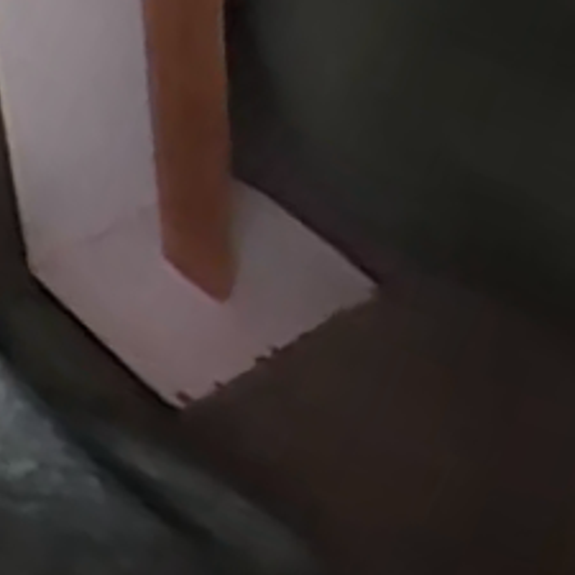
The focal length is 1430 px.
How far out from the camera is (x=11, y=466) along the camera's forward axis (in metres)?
0.882

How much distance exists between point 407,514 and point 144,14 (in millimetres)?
428

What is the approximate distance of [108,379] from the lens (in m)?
1.140

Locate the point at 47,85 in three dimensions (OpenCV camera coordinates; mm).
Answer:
(-181, -152, 1073)

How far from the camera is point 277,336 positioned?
126.5 cm

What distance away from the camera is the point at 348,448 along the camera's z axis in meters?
1.113

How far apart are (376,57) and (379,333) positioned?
21.8 cm

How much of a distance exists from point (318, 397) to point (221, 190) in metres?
0.191

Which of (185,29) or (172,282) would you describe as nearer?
(185,29)

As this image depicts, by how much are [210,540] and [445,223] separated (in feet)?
1.266

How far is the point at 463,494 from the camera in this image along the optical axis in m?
1.082

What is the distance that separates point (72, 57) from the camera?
1.050 meters

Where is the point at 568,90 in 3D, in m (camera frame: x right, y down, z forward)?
(0.201, -0.141, 1.026)

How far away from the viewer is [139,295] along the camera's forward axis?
48.79 inches

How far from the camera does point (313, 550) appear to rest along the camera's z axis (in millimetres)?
977

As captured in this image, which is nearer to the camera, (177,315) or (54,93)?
(54,93)

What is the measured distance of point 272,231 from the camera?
4.068 feet

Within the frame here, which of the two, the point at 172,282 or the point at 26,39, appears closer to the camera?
the point at 26,39

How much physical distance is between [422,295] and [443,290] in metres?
0.018

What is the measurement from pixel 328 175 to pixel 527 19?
28.1cm

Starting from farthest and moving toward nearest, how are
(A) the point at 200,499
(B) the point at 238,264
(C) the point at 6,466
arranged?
1. (B) the point at 238,264
2. (A) the point at 200,499
3. (C) the point at 6,466

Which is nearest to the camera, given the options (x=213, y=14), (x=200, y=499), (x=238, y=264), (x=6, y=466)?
(x=6, y=466)

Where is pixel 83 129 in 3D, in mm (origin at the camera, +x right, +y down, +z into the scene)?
(-160, -124, 1113)
